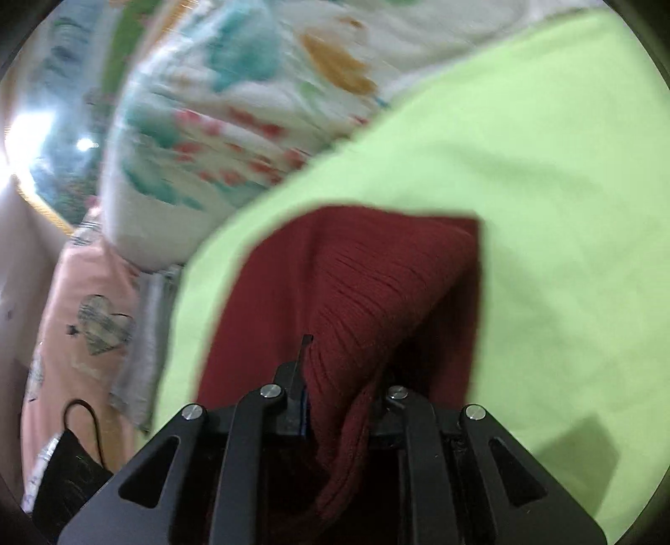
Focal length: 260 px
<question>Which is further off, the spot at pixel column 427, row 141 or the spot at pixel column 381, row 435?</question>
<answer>the spot at pixel column 427, row 141</answer>
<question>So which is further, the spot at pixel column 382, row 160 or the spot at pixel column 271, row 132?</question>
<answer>the spot at pixel column 271, row 132</answer>
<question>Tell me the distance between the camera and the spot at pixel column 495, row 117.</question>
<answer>167 millimeters</answer>
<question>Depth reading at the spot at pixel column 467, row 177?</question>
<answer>174 millimeters</answer>
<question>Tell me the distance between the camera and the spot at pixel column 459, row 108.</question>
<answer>204 millimeters</answer>
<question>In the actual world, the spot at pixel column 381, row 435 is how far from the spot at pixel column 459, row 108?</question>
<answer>286 millimeters</answer>
